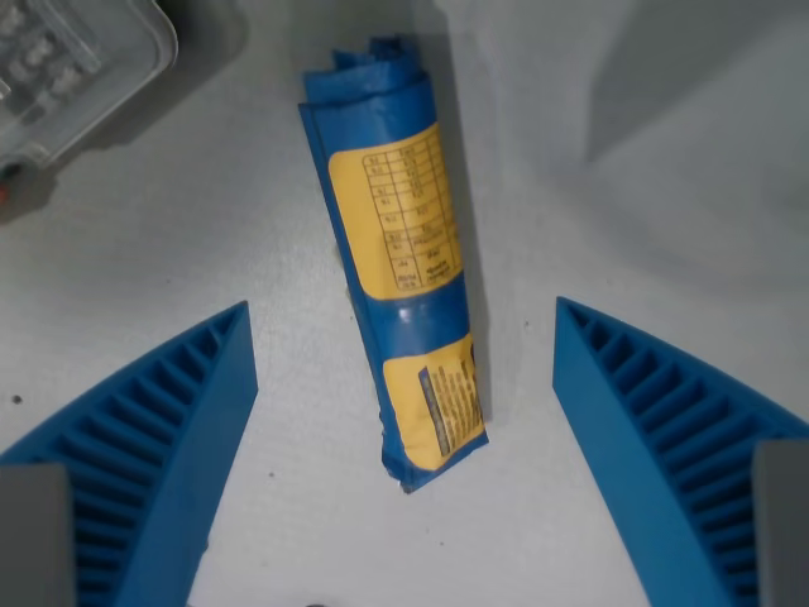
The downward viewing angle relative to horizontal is 64°.
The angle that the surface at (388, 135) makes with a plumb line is 86°.
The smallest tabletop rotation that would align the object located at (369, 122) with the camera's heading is 10°.
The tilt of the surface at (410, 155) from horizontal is 17°.
